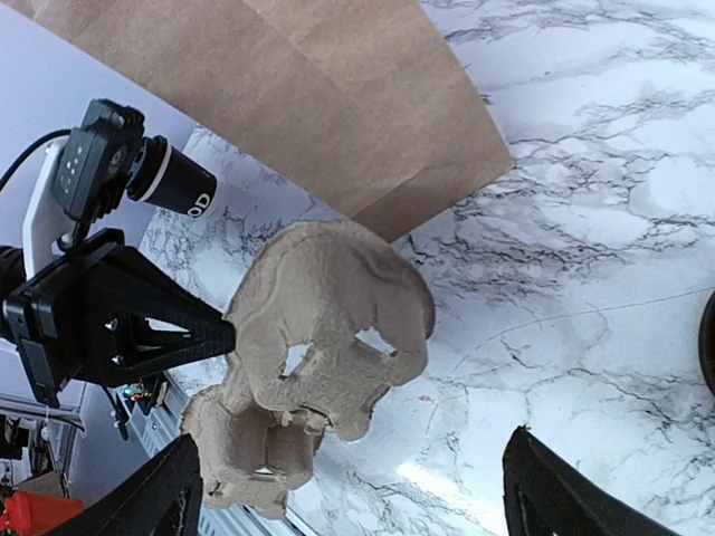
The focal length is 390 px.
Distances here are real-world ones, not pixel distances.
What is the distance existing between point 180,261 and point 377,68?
16.93 inches

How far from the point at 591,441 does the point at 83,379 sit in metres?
0.29

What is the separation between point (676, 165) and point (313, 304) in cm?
24.8

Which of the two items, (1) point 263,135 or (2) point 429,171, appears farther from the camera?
(2) point 429,171

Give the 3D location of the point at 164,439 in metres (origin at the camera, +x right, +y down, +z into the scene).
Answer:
(-0.233, 0.222, 0.418)

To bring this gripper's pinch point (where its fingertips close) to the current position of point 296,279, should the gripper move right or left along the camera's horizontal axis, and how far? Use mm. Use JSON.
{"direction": "left", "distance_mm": 23}

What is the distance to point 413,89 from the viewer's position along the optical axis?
7.45 inches

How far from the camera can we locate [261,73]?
16.5 cm

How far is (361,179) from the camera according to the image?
238mm

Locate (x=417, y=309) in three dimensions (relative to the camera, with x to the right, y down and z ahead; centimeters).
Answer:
(3.2, 2.1, 17.7)

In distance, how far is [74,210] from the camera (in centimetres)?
14.0

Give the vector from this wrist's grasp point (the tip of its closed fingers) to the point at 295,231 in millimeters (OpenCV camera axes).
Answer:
(-25, -67, 80)

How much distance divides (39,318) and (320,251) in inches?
5.11

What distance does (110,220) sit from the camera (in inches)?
23.92

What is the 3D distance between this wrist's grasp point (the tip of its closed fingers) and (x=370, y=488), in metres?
0.19

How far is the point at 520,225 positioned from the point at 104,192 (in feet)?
0.82

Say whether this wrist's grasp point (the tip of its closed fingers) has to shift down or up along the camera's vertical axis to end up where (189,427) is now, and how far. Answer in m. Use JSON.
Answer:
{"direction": "down", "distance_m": 0.044}

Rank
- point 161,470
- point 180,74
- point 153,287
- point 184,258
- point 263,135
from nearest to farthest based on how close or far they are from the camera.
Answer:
1. point 161,470
2. point 180,74
3. point 153,287
4. point 263,135
5. point 184,258

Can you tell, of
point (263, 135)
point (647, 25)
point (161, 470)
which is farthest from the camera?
point (647, 25)

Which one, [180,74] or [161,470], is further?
[180,74]

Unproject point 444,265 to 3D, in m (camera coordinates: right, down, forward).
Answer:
(0.069, 0.000, 0.274)

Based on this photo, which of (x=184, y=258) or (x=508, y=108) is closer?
(x=508, y=108)

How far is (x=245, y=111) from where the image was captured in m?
0.18

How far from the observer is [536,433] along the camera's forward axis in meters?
0.20

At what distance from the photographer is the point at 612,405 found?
0.18 metres

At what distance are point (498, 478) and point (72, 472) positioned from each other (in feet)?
2.88

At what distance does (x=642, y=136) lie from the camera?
205 mm
